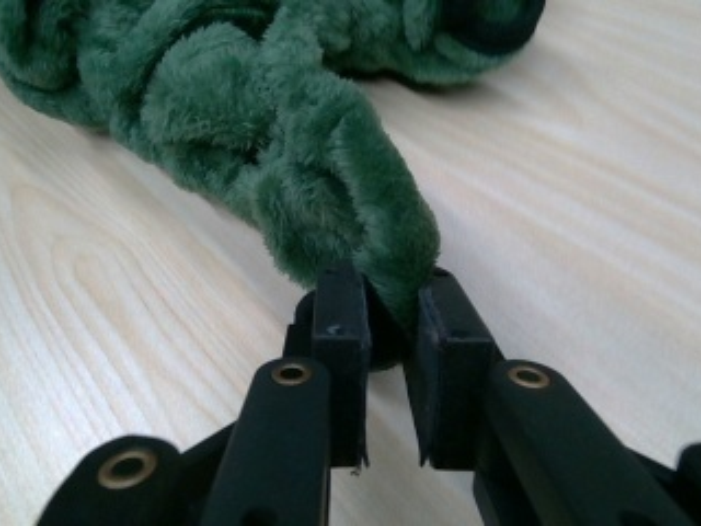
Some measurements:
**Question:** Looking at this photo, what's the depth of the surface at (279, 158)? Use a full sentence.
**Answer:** The surface at (279, 158) appears at a camera distance of 11.1 cm.

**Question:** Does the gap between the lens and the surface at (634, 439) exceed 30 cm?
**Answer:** nope

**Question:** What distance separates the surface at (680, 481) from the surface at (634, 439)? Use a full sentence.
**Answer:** The real-world distance between the surface at (680, 481) and the surface at (634, 439) is approximately 8.3 cm.

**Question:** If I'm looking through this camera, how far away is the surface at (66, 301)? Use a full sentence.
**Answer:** Measured from the camera, the surface at (66, 301) is 15.8 cm away.

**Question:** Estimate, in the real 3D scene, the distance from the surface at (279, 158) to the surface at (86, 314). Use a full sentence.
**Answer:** The 3D distance between the surface at (279, 158) and the surface at (86, 314) comes to 9.3 cm.

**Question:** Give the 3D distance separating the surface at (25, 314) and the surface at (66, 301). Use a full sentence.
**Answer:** In the real scene, the surface at (25, 314) and the surface at (66, 301) are separated by 1.4 cm, point to point.

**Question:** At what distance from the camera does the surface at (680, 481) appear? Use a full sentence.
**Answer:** The distance from the camera to the surface at (680, 481) comes out to 5.6 cm.

